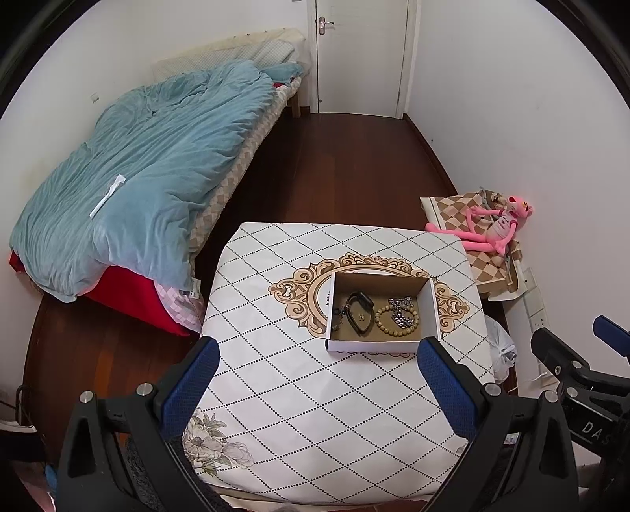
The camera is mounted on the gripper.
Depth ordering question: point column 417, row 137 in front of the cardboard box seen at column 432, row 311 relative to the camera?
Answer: Nope
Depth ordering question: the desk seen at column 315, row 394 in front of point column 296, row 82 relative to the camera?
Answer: Yep
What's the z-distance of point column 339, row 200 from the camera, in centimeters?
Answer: 129.2 cm
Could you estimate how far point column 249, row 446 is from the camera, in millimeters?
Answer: 299 mm
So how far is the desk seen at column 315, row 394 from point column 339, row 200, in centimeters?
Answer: 110.6 cm
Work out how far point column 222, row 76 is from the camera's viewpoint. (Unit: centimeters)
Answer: 119.0 cm
